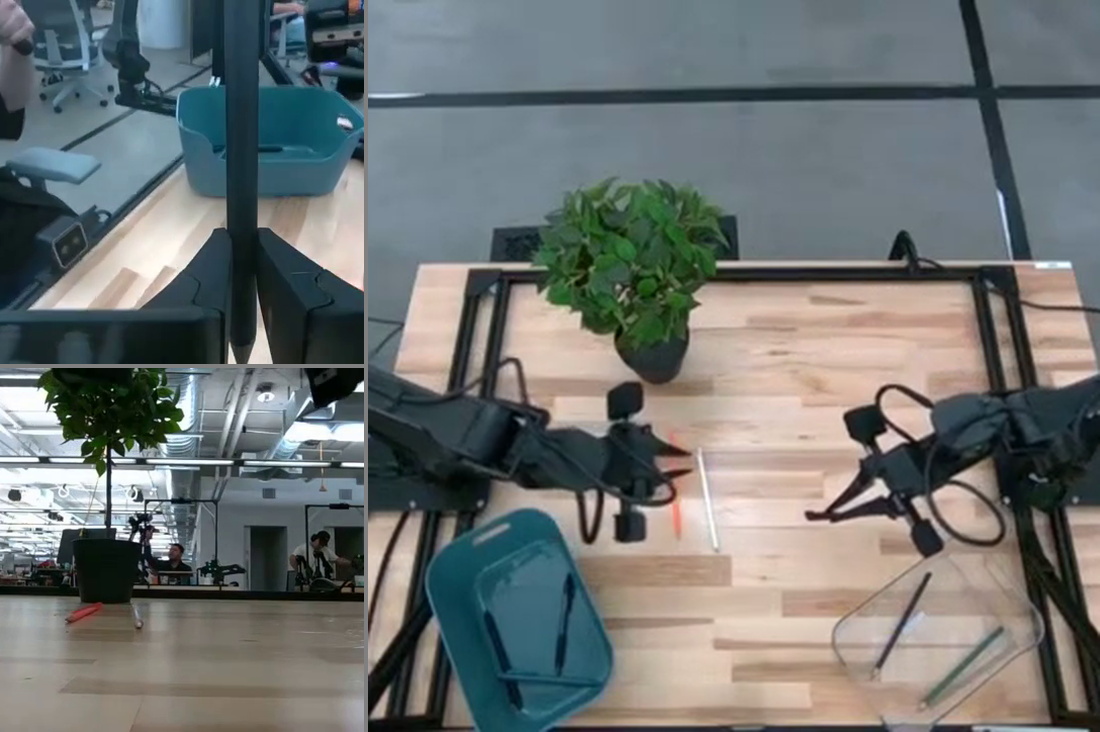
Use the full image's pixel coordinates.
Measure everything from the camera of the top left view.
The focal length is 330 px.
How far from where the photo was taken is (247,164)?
9.6cm

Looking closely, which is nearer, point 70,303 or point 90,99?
point 70,303

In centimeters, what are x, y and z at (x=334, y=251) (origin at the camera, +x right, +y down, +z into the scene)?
(19.9, 9.0, 41.1)

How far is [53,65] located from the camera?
2.833m

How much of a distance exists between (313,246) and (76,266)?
0.301m

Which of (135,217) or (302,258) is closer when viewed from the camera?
(302,258)

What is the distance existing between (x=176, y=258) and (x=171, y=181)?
0.167 metres

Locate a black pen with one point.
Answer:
[239,173]

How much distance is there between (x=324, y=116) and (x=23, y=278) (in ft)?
1.735

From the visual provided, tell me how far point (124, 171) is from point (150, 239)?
5.749 ft

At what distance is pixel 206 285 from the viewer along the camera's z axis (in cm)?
6.6

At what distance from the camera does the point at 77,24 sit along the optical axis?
280.8 cm

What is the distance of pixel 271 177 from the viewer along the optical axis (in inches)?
18.64

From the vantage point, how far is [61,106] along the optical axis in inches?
119.40

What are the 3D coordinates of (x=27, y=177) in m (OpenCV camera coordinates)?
(-0.381, -0.011, 0.848)

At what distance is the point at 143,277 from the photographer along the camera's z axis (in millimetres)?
392

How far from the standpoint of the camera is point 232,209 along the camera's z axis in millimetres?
99

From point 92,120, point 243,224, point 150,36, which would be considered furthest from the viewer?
point 150,36
